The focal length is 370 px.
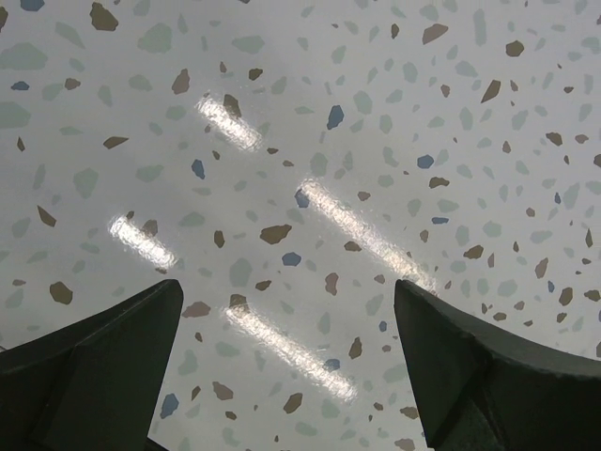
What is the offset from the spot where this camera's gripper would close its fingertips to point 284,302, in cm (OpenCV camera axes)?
(-1.1, 3.7, 15.9)

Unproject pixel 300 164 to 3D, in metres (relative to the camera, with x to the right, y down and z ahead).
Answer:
(-0.005, -0.053, 0.303)

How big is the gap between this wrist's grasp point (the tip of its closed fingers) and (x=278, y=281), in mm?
159

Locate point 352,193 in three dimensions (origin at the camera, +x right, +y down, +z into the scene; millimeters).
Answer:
(39, -30, 312)

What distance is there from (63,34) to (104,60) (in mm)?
33

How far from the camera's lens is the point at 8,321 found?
27.4cm

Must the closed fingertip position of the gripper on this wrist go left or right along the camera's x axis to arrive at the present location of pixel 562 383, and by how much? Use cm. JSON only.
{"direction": "right", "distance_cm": 4.6}

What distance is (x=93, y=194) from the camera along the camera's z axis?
0.913ft

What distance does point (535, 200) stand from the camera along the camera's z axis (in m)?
0.342

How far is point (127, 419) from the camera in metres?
0.102

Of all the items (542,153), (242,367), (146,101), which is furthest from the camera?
(542,153)

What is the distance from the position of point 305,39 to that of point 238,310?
0.229 m

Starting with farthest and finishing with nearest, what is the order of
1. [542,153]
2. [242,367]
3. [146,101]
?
[542,153] → [242,367] → [146,101]

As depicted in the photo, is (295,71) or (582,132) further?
(582,132)

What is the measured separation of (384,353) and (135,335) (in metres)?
0.261

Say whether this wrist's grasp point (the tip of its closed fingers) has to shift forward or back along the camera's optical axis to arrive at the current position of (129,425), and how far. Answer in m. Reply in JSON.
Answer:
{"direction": "back", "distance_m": 0.045}

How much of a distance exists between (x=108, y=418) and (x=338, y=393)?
0.852ft

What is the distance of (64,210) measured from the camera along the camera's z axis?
0.904ft

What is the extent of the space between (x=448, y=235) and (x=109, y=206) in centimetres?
28.5

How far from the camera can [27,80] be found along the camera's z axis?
0.875 ft

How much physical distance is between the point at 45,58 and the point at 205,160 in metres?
0.135

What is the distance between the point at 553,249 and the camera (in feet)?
1.142

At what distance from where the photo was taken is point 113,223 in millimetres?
282

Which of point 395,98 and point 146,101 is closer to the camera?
point 146,101

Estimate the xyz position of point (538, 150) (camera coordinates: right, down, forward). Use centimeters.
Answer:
(21.7, -7.3, 33.9)

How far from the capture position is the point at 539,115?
337 mm
